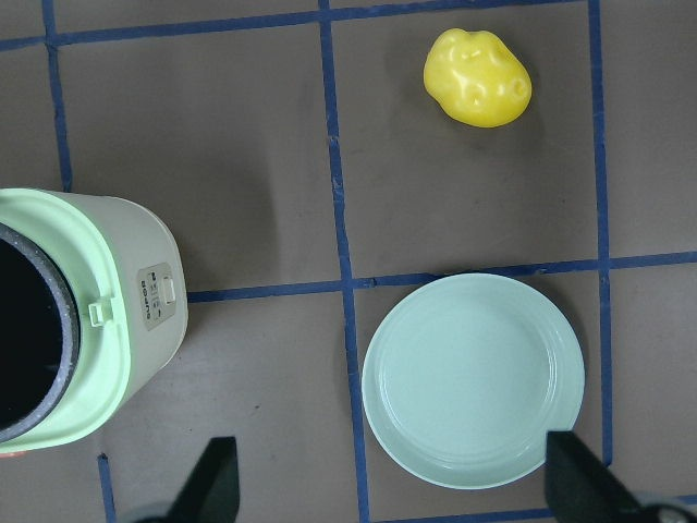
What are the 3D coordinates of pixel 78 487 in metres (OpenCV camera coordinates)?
(-0.270, 0.224, 0.489)

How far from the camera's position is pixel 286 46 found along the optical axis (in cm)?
44.7

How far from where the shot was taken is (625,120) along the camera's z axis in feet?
1.493

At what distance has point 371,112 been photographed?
454mm

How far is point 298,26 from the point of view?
446 millimetres

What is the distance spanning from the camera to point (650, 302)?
1.553 feet

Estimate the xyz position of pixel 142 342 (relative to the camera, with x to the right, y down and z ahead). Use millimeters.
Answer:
(-141, 56, 334)

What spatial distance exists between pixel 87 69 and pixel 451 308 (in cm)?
39.3

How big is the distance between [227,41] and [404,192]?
8.16 inches

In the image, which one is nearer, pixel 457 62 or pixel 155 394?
pixel 457 62

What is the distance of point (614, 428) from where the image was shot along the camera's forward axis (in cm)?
48.7

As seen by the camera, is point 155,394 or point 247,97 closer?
point 247,97

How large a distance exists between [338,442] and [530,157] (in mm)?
324

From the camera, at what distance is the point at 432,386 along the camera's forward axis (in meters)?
0.474

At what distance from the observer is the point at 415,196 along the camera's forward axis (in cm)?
46.2

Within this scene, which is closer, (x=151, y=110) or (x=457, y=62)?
(x=457, y=62)

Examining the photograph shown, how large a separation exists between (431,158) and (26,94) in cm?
37.0

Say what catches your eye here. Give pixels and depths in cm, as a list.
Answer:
- cooker (104,274): 30.9 cm
- small control panel (158,300): 37.1 cm
- pepper (478,76): 40.6 cm
